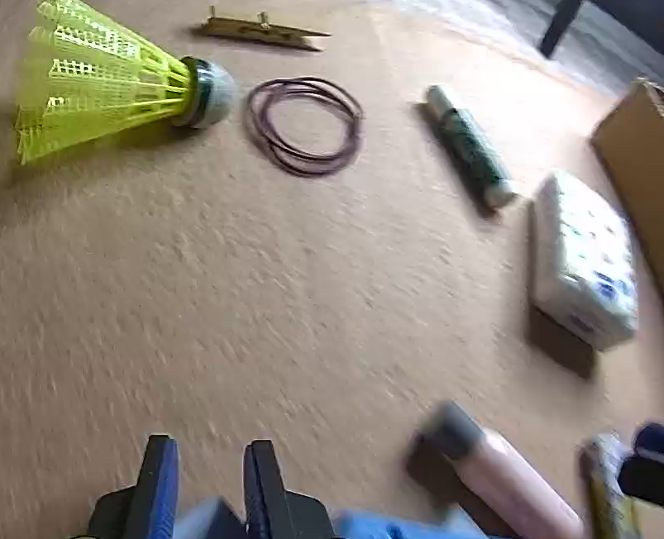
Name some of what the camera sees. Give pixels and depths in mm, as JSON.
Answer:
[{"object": "pink bottle", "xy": [505, 482], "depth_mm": 150}, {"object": "glue stick", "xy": [468, 147], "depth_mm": 235}, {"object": "clothespin", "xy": [265, 31], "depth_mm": 227}, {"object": "tissue pack", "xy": [584, 259], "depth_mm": 203}, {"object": "shuttlecock", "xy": [108, 93], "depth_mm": 136}]

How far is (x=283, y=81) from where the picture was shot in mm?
216

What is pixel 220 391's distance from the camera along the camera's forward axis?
0.465 feet

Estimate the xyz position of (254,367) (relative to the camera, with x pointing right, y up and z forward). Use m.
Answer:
(-0.023, -0.030, 0.150)

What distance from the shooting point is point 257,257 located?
16.9cm

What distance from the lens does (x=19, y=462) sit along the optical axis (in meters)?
0.108

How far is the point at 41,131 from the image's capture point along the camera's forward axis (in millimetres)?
127

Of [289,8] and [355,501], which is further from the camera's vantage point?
[289,8]

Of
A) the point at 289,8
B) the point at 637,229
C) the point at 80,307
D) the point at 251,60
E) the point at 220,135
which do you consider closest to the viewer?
the point at 80,307

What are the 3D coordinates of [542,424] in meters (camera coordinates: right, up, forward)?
(0.088, -0.059, 0.187)

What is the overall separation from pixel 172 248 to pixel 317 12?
184 mm

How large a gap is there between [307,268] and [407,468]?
75mm

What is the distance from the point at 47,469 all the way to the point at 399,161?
0.602 feet

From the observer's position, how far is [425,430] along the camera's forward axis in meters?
0.164

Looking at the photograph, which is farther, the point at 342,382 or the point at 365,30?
the point at 365,30

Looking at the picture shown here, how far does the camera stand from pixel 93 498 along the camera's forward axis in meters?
0.113

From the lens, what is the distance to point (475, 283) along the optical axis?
0.675 feet

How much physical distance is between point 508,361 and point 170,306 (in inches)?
5.18
